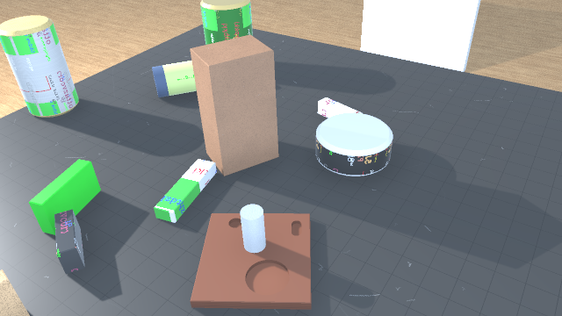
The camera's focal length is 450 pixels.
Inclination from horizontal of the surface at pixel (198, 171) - 1°
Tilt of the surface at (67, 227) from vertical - 90°
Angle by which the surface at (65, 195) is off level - 90°
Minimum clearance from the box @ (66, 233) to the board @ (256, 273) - 103 mm
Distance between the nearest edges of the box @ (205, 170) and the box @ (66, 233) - 70 mm
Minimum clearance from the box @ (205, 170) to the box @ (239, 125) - 4 mm
